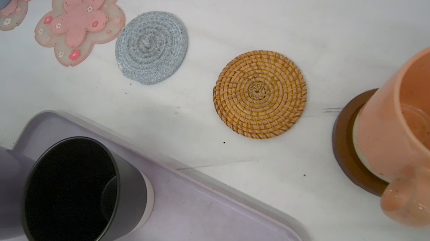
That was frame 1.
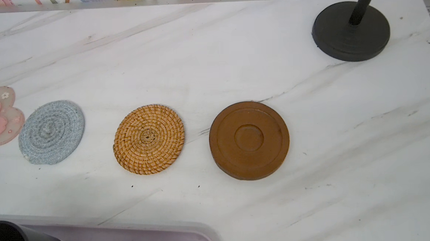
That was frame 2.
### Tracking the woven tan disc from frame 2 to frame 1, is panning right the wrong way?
no

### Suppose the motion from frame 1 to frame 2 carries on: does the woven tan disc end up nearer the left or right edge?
left

